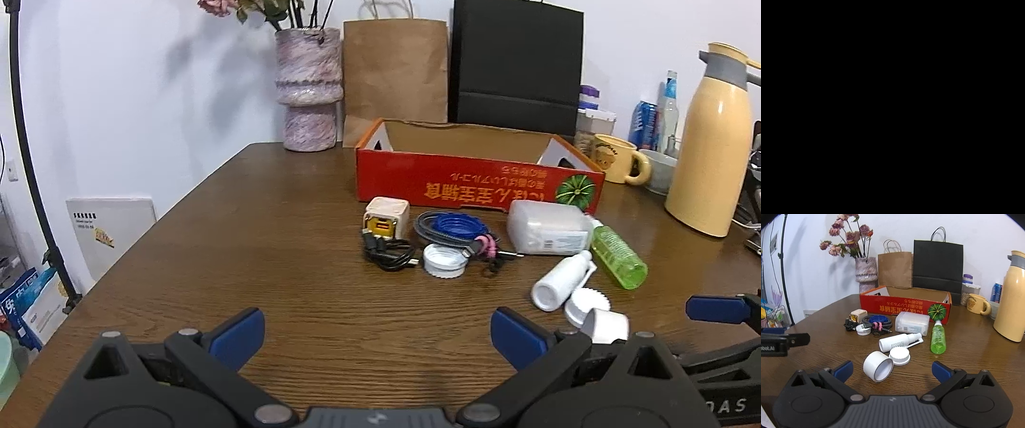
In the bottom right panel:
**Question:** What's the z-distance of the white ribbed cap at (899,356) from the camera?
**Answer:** It's about 8.8 inches away.

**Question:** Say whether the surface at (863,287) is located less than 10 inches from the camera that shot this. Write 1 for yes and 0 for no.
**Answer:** 0

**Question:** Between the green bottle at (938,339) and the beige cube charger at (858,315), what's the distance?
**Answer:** The distance is about 9.7 inches.

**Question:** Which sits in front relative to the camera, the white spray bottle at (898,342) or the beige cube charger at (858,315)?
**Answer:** The nearer one is the white spray bottle.

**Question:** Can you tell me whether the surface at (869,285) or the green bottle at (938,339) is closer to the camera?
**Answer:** Going with the green bottle at (938,339).

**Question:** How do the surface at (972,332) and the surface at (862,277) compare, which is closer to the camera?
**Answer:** That would be the surface at (972,332).

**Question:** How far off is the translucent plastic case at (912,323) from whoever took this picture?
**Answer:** It's roughly 11.9 inches from the lens.

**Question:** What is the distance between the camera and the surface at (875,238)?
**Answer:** The depth is 23.6 inches.

